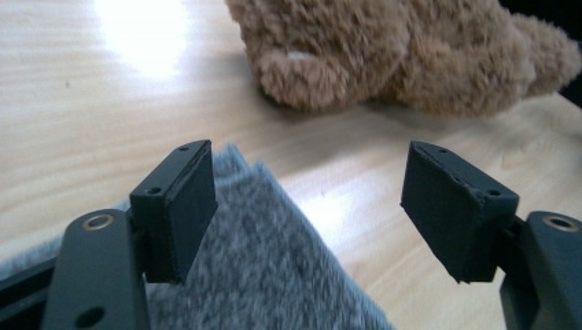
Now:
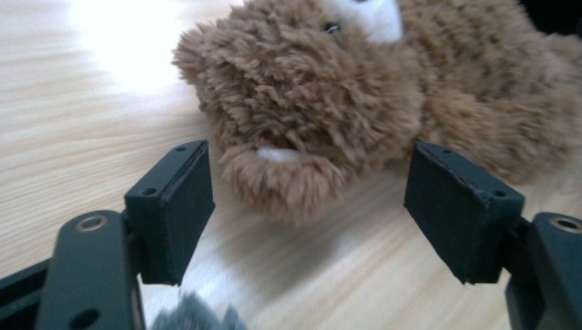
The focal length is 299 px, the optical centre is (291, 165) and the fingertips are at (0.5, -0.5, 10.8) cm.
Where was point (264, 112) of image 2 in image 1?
[295, 26]
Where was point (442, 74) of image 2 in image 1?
[426, 27]
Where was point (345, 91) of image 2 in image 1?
[353, 13]
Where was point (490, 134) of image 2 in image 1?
[459, 71]
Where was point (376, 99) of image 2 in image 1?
[375, 23]
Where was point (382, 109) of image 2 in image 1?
[377, 31]
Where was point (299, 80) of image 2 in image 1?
[322, 3]
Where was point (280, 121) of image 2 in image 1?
[307, 32]
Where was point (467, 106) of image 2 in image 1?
[443, 51]
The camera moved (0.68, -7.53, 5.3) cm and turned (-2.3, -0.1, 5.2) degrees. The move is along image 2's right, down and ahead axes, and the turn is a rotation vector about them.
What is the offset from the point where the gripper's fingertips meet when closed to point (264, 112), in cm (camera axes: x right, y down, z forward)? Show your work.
In image 1: (295, 26)
Lens distortion: small
With the camera's turn undone = (295, 26) rotated by (2.3, 0.1, -5.2) degrees = (282, 11)
Shift in y = 11 - 112 = -101 px
Pixels from centre = 11 - 165 = -154 px
Depth = (focal length * move down - pixels from centre * move ahead) / shift = (299 * (-7.53) - (-154) * 5.3) / (-101) = (-2251.47 - (-816.2)) / (-101) = -1435.27 / (-101) = 14.2 cm
Right of the camera = (x - centre x) * depth / focal length = (264 - 291) * 14.2 / 299 = -1.3 cm
Down from the camera = (y - centre y) * depth / focal length = (112 - 165) * 14.2 / 299 = -2.5 cm
Offset = (right, down, depth) - fingertips = (-1.3, -2.5, 14.2) - (0.5, -0.5, 10.8) = (-1.8, -2.0, 3.4) cm
Between the fingers? no
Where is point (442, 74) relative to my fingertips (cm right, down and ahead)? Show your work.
In image 1: (426, 27)
Lens distortion: small
With the camera's turn undone = (426, 27) rotated by (2.3, 0.1, -5.2) degrees = (416, 0)
Shift in y = 0 - 74 = -74 px
Pixels from centre = 0 - 165 = -165 px
Depth = (focal length * move down - pixels from centre * move ahead) / shift = (299 * (-7.53) - (-165) * 5.3) / (-74) = (-2251.47 - (-874.5)) / (-74) = -1376.97 / (-74) = 18.6 cm
Right of the camera = (x - centre x) * depth / focal length = (442 - 291) * 18.6 / 299 = 9.4 cm
Down from the camera = (y - centre y) * depth / focal length = (74 - 165) * 18.6 / 299 = -5.7 cm
Offset = (right, down, depth) - fingertips = (9.4, -5.7, 18.6) - (0.5, -0.5, 10.8) = (8.9, -5.2, 7.8) cm
Between the fingers? no
